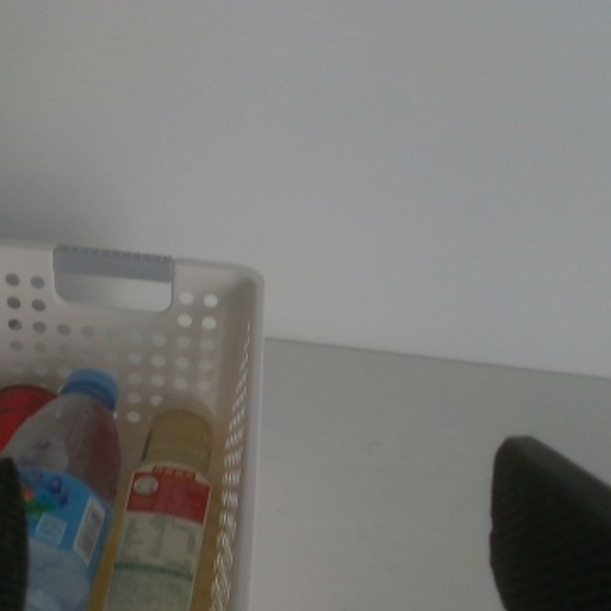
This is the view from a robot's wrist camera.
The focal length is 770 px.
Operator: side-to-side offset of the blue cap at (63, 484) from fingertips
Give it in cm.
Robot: left: 8.6 centimetres
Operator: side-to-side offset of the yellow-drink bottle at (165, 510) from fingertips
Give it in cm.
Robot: left: 4.3 centimetres
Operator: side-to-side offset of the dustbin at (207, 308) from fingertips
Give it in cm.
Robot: left: 2.4 centimetres
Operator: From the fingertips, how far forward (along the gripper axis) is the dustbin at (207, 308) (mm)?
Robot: around 342 millimetres
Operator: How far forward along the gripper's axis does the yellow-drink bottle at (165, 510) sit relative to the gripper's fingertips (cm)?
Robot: around 23.1 centimetres
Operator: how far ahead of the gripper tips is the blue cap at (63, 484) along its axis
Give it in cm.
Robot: around 20.4 centimetres
